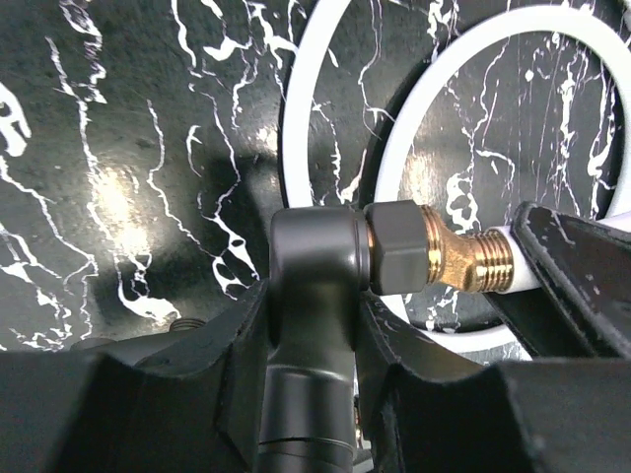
The distance from the bent brass threaded fitting near (463, 261) to point (359, 157) is 14 centimeters.
In this photo, of the bent brass threaded fitting near (463, 261) and point (359, 157), the one closer to the camera is the bent brass threaded fitting near (463, 261).
In this image, the depth of the grey nut near (399, 246) is roughly 10 centimeters.
The depth offset of point (29, 180) relative to point (372, 371) is 9 centimeters.
